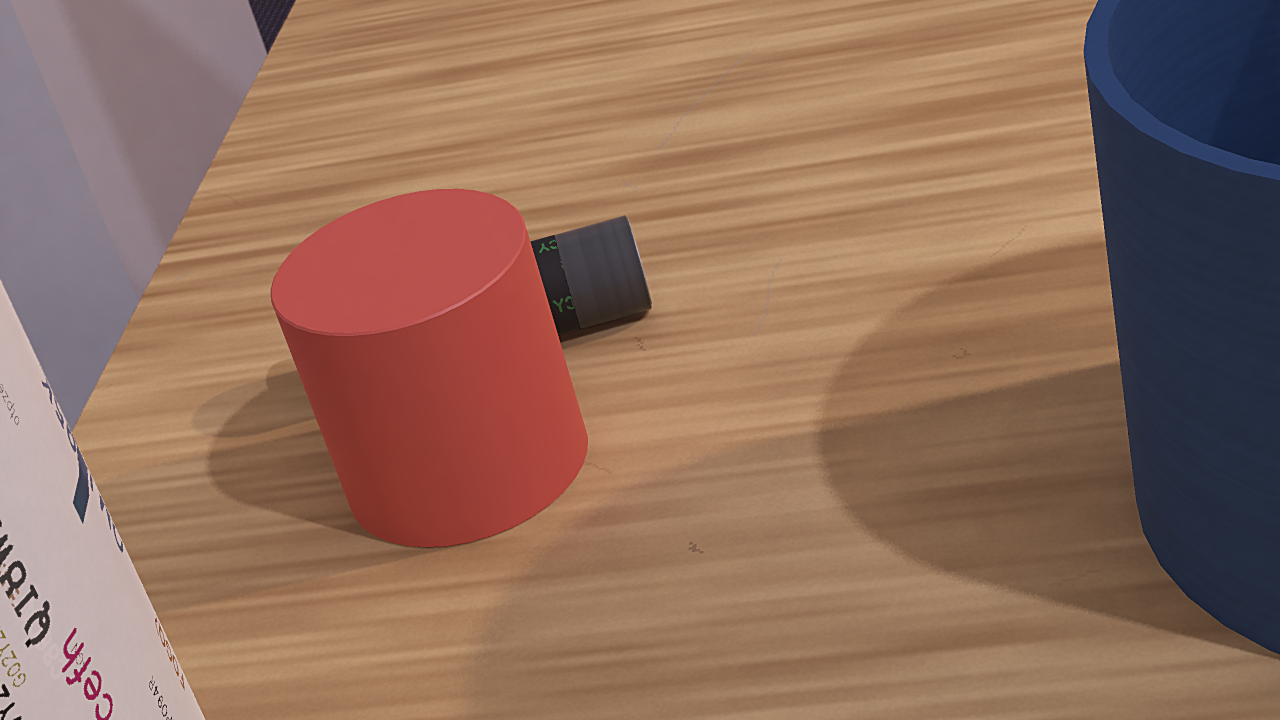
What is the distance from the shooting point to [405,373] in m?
0.33

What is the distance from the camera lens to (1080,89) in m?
0.43

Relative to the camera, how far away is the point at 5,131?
4.816 ft

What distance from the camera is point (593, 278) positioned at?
38.4cm

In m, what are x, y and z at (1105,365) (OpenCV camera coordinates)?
(0.078, 0.001, 0.350)

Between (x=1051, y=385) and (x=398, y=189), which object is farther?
(x=398, y=189)

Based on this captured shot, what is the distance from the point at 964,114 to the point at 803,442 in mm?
109

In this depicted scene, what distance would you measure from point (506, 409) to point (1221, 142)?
119 mm

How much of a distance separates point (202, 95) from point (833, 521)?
1450 mm

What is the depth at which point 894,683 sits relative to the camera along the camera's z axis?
300mm

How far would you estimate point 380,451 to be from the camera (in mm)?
340

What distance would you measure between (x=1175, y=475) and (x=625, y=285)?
12.6 cm

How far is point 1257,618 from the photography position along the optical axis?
11.32 inches

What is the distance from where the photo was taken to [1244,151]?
1.059ft

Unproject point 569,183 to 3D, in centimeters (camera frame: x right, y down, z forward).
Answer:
(-1.5, -3.7, 44.4)

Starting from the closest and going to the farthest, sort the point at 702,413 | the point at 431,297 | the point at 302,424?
the point at 431,297 → the point at 702,413 → the point at 302,424
